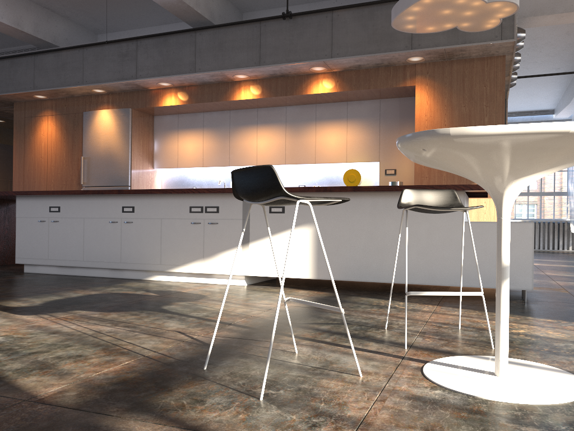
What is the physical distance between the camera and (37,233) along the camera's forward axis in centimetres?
580

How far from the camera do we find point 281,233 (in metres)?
4.75

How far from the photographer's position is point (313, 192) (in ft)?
15.1

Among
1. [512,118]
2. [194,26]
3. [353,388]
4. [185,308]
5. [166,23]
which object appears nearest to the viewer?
[353,388]

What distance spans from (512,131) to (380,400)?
1011 millimetres

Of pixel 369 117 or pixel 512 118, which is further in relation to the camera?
pixel 512 118

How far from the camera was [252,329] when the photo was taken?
288cm

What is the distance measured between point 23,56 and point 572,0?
817cm

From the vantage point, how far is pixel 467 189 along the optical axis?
4.06m

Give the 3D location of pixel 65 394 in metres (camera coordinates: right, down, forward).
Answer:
(-0.85, 0.59, 1.74)

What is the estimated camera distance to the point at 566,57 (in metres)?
9.71

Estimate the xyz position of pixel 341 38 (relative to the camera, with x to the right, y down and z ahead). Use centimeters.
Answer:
(41, -236, 624)

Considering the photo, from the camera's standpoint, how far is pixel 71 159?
329 inches

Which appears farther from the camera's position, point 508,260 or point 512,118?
point 512,118

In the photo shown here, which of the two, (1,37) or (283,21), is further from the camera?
(1,37)

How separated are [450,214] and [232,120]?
4701mm

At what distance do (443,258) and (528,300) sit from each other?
2.59ft

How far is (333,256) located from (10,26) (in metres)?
6.23

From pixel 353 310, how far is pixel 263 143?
468 cm

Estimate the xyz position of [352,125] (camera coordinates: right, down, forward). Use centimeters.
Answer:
(64, -147, 726)

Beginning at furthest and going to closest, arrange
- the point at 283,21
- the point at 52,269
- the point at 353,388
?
1. the point at 283,21
2. the point at 52,269
3. the point at 353,388

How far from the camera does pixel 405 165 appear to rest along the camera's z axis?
6995 millimetres

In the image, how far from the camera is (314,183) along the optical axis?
7704 mm
